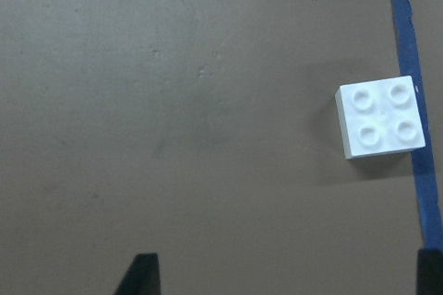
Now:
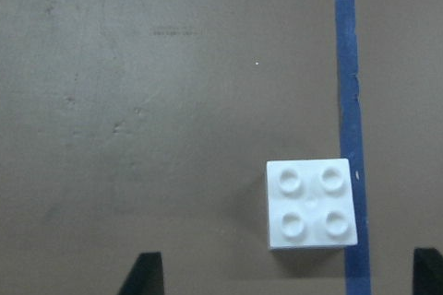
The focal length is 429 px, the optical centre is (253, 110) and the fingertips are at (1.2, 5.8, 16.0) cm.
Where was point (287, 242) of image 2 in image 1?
[366, 150]
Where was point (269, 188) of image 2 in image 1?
[344, 108]
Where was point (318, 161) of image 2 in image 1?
[385, 81]
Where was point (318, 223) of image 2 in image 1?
[391, 132]
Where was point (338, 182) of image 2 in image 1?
[405, 97]
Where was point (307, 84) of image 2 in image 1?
[364, 12]
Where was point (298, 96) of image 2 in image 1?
[357, 24]
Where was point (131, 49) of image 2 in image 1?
out of view
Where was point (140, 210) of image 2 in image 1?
[233, 138]
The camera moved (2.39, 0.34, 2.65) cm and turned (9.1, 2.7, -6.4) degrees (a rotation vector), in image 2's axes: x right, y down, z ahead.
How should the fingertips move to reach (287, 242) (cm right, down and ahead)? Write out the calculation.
Match in image 1: (366, 150)
Lens distortion: small
Corrected for the turn = (366, 150) rotated by (-9.1, -2.7, 6.4) degrees = (339, 231)
Disparity in x = 339 - 287 = 52 px
Pixels from centre = 339 - 253 = 86 px
Depth = (focal length × move right - pixels from centre × move ahead) / disparity = (429 × 2.39 - 86 × 2.65) / 52 = (1025.31 - 227.9) / 52 = 797.41 / 52 = 15.3 cm
Right of the camera = (x - centre x) × depth / focal length = (287 - 253) × 15.3 / 429 = 1.2 cm
Down from the camera = (y - centre y) × depth / focal length = (242 - 110) × 15.3 / 429 = 4.7 cm
Offset = (right, down, depth) - fingertips = (1.2, 4.7, 15.3) - (1.2, 5.8, 16.0) = (0.0, -1.1, -0.7) cm
Between the fingers? maybe
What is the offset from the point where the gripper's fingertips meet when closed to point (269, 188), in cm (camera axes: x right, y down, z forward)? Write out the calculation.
Match in image 1: (344, 108)
Lens distortion: small
Corrected for the turn = (344, 108) rotated by (-9.1, -2.7, 6.4) degrees = (320, 185)
Disparity in x = 320 - 269 = 51 px
Pixels from centre = 320 - 253 = 67 px
Depth = (focal length × move right - pixels from centre × move ahead) / disparity = (429 × 2.39 - 67 × 2.65) / 51 = (1025.31 - 177.55) / 51 = 847.76 / 51 = 16.6 cm
Right of the camera = (x - centre x) × depth / focal length = (269 - 253) × 16.6 / 429 = 0.6 cm
Down from the camera = (y - centre y) × depth / focal length = (188 - 110) × 16.6 / 429 = 3.0 cm
Offset = (right, down, depth) - fingertips = (0.6, 3.0, 16.6) - (1.2, 5.8, 16.0) = (-0.6, -2.8, 0.6) cm
Between the fingers? no
